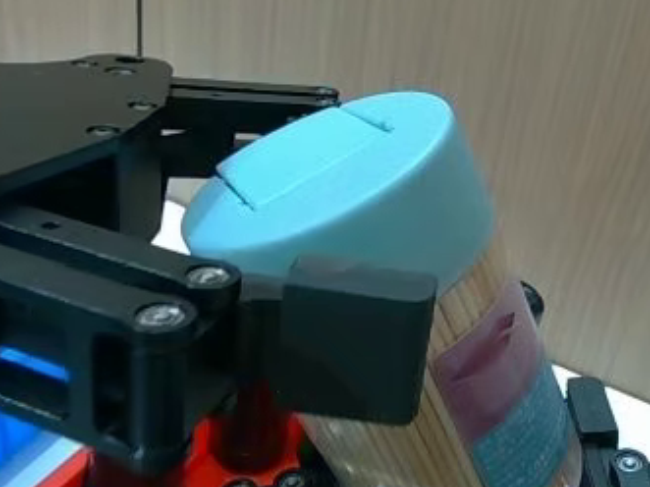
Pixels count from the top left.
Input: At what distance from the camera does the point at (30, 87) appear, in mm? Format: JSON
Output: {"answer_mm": 142}
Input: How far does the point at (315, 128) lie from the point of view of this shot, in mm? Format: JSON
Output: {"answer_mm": 125}
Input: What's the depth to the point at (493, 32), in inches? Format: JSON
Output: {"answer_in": 19.6}
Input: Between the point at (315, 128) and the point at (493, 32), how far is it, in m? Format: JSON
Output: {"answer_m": 0.407}
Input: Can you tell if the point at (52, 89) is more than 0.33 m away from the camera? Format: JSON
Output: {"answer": false}
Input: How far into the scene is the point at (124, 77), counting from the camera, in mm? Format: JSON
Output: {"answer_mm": 154}
